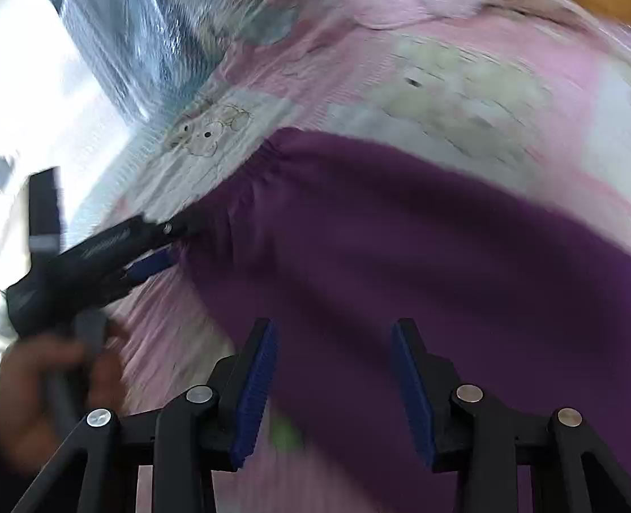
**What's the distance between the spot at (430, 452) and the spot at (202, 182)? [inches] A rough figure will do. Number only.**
17

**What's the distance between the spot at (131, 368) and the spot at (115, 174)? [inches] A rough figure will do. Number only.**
16

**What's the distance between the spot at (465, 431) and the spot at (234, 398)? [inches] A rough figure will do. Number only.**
2

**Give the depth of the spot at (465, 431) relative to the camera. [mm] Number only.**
66

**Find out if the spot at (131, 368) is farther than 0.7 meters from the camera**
no

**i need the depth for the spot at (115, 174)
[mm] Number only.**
588

